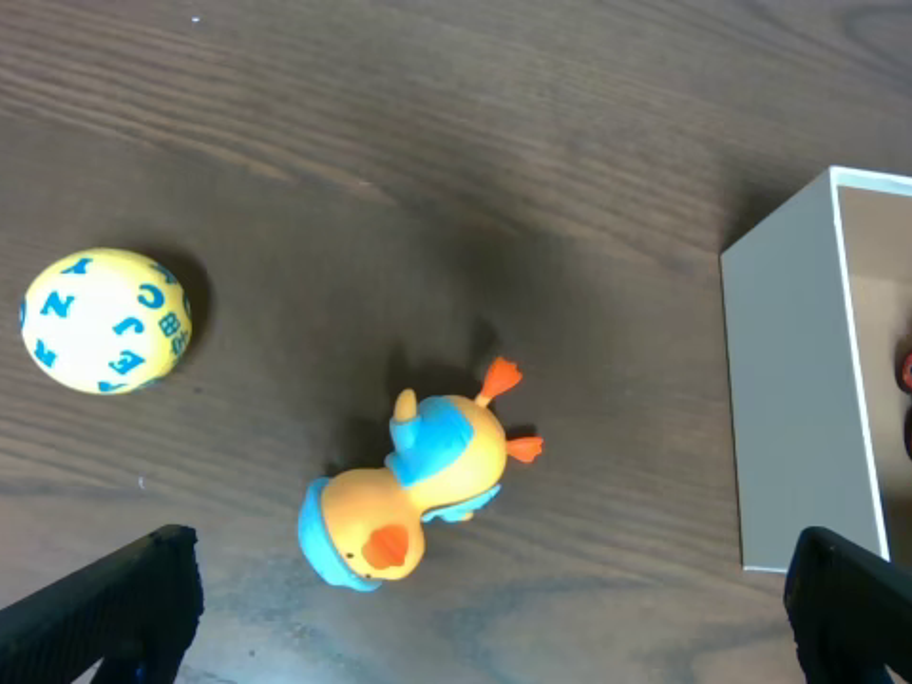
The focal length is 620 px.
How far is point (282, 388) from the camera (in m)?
0.314
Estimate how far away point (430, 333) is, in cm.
33.7
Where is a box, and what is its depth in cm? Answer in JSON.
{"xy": [888, 255], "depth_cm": 36.6}
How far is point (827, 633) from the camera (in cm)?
8.4
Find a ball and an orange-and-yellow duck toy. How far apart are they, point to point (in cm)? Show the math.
Ball: pixel (107, 329), depth ≈ 25.1 cm
Orange-and-yellow duck toy: pixel (369, 506), depth ≈ 25.8 cm
Offset across the image ≈ 13.0 cm
Depth offset = 25.8 − 25.1 = 0.7 cm
Total distance = √(offset across the image² + depth offset²) = √(13.0² + 0.7²) = 13.0 cm
